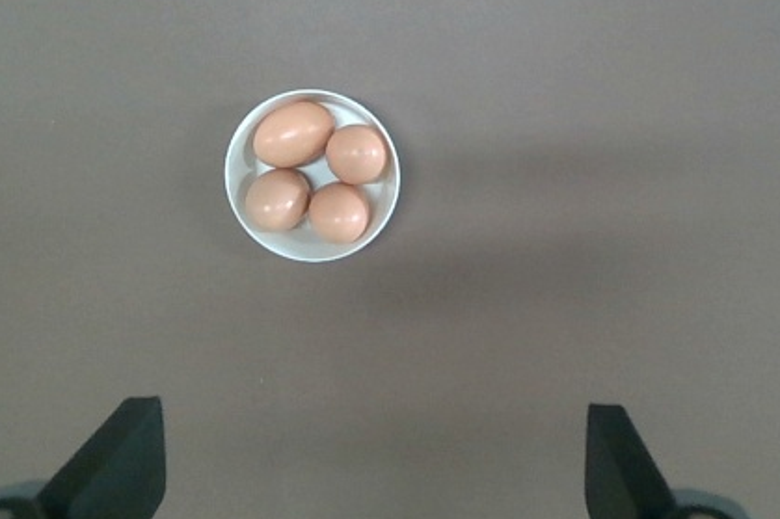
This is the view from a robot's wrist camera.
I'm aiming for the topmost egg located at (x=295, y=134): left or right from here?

Measured against the claw, the topmost egg located at (x=295, y=134) lies left.

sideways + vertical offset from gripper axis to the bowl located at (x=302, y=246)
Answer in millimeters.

To line the gripper up with the bowl located at (x=302, y=246) in its own frame, it should move 74 mm left and 42 mm down.

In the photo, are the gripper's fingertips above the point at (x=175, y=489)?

Yes.

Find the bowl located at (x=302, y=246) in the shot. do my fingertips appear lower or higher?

The fingertips are lower in the shot.

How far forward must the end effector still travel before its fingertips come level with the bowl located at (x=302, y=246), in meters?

Depth-wise, along the approach, the bowl located at (x=302, y=246) lies in front of the fingers by 0.338 m.

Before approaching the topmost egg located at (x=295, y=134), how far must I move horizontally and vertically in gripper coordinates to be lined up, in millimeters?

The sideways and vertical offset from the gripper's axis to the topmost egg located at (x=295, y=134) is 77 mm left and 37 mm up.

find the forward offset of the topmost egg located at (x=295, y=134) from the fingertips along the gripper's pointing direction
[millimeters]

Along where the gripper points, the separation between its tips and the topmost egg located at (x=295, y=134) is 335 mm.

